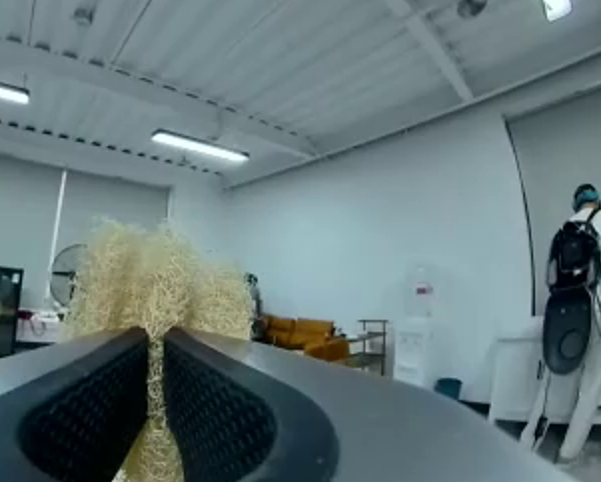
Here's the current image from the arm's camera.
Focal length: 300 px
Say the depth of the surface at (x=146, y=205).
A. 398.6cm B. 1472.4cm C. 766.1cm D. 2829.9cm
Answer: A.
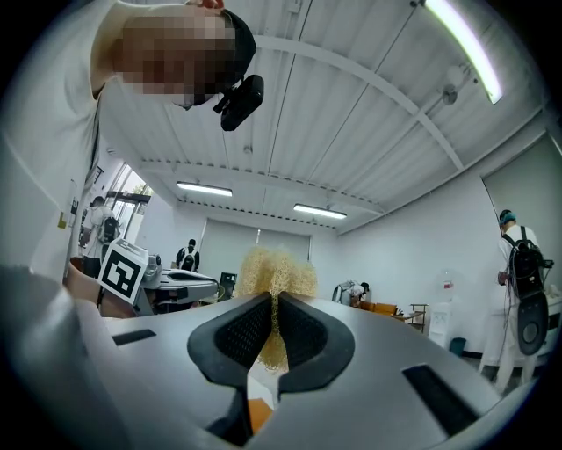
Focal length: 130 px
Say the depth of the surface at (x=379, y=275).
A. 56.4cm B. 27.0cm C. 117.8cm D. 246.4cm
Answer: D.
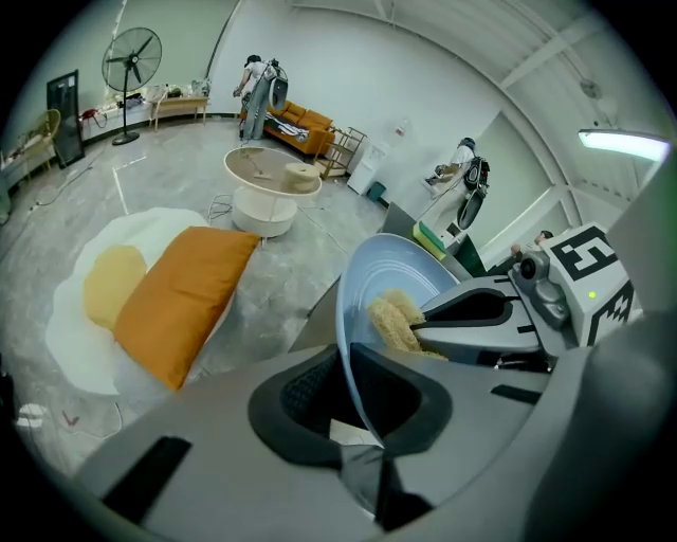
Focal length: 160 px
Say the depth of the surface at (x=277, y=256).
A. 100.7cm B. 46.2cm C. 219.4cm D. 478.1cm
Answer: A.
